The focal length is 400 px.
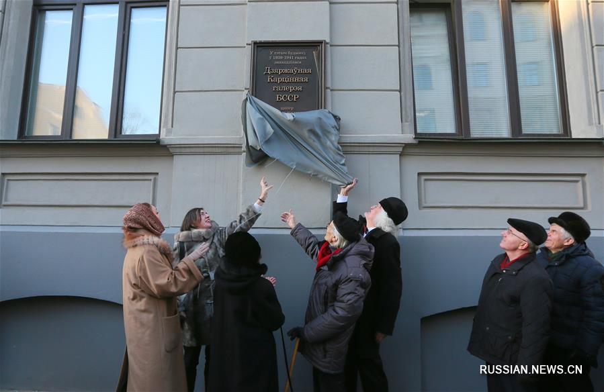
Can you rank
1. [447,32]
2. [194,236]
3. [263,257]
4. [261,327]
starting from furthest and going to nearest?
[447,32] → [263,257] → [194,236] → [261,327]

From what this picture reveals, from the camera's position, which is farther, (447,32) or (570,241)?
(447,32)

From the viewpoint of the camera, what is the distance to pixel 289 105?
13.8 ft

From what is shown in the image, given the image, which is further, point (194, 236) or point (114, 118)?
point (114, 118)

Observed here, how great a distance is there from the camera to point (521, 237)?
2781mm

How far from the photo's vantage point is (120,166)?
4.35m

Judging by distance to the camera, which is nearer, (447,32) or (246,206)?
(246,206)

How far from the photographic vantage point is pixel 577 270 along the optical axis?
318 centimetres

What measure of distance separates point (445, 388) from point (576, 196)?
2444 millimetres

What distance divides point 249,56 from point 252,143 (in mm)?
1044

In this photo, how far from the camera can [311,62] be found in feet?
14.1

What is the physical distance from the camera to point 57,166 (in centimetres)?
441

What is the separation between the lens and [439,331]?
409 centimetres

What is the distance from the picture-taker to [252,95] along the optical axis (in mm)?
4195

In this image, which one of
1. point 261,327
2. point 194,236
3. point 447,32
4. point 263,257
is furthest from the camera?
point 447,32

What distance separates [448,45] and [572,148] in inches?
71.3

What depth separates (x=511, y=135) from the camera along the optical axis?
4.61m

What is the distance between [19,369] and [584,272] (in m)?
5.43

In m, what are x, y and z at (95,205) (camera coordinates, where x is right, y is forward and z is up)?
(-2.25, 4.33, -0.11)

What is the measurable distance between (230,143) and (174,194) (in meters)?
0.80

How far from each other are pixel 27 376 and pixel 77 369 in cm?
53

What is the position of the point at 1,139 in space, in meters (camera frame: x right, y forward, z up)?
(-3.45, 4.57, 0.65)

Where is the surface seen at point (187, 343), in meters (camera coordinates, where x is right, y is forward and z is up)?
(-0.94, 3.25, -1.20)
